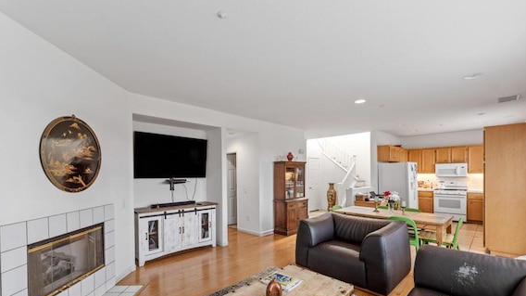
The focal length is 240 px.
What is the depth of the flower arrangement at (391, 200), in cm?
428.1
